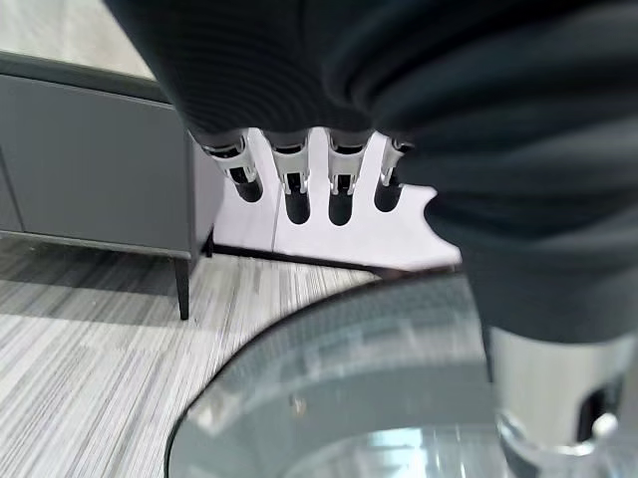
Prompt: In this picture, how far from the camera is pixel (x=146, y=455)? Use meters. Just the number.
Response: 0.555

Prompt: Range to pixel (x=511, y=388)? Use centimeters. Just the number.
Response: 9.1

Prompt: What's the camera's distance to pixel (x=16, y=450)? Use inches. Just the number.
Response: 19.9

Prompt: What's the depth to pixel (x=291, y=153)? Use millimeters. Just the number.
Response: 136

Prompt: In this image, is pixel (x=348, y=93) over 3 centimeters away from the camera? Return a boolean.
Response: true

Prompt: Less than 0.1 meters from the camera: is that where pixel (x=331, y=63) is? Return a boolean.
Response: true

